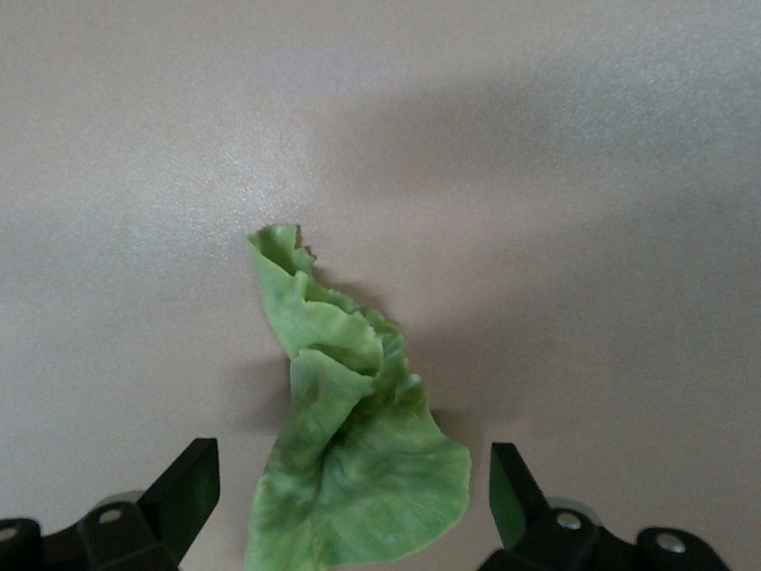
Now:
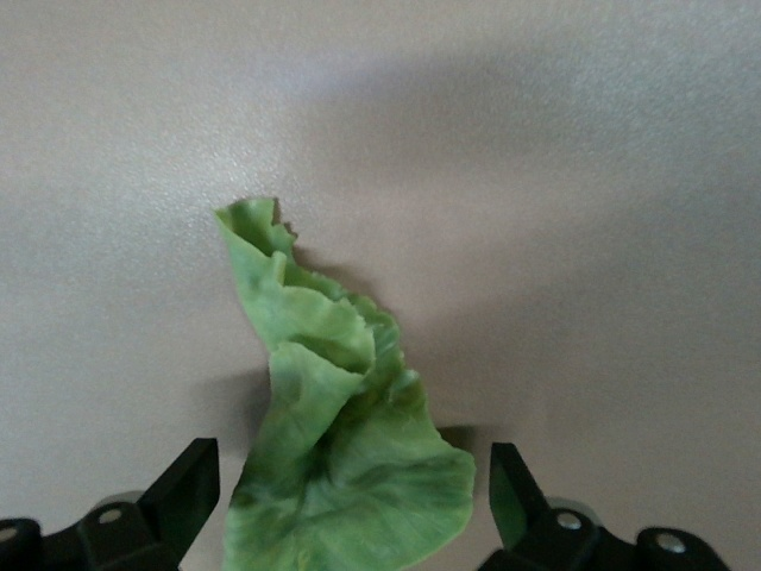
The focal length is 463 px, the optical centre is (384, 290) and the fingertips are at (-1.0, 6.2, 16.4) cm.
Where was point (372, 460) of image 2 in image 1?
[380, 452]
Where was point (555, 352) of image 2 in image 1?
[547, 354]
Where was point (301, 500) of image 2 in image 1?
[318, 488]
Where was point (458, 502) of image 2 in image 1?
[456, 493]
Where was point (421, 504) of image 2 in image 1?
[423, 496]
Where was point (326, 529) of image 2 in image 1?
[338, 517]
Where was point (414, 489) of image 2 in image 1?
[417, 481]
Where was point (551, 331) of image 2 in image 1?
[544, 334]
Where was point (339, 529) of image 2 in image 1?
[350, 518]
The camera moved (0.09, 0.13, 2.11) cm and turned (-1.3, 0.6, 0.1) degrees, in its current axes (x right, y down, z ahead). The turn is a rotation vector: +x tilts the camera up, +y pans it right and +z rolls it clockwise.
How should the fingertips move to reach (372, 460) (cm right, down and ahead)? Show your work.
In image 1: (380, 452)
Lens distortion: small
With the camera's turn undone = (380, 452) rotated by (1.3, -0.6, -0.1) degrees = (375, 440)
Parallax in y = 440 - 460 = -20 px
Pixels from centre = 440 - 290 = 150 px
Depth = (focal length * move down - pixels from centre * move ahead) / parallax = (463 * 0.13 - 150 * 2.11) / (-20) = (60.19 - 316.5) / (-20) = -256.31 / (-20) = 12.8 cm
Right of the camera = (x - centre x) * depth / focal length = (372 - 384) * 12.8 / 463 = -0.3 cm
Down from the camera = (y - centre y) * depth / focal length = (460 - 290) * 12.8 / 463 = 4.7 cm
Offset = (right, down, depth) - fingertips = (-0.3, 4.7, 12.8) - (-1.0, 6.2, 16.4) = (0.7, -1.5, -3.6) cm
Between the fingers? maybe
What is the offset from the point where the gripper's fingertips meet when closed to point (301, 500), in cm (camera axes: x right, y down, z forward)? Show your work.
In image 1: (318, 488)
Lens distortion: small
With the camera's turn undone = (318, 488) rotated by (1.3, -0.6, -0.1) degrees = (314, 476)
Parallax in y = 476 - 500 = -24 px
Pixels from centre = 476 - 290 = 186 px
Depth = (focal length * move down - pixels from centre * move ahead) / parallax = (463 * 0.13 - 186 * 2.11) / (-24) = (60.19 - 392.46) / (-24) = -332.27 / (-24) = 13.8 cm
Right of the camera = (x - centre x) * depth / focal length = (301 - 384) * 13.8 / 463 = -2.5 cm
Down from the camera = (y - centre y) * depth / focal length = (500 - 290) * 13.8 / 463 = 6.3 cm
Offset = (right, down, depth) - fingertips = (-2.5, 6.3, 13.8) - (-1.0, 6.2, 16.4) = (-1.5, 0.1, -2.6) cm
Between the fingers? maybe
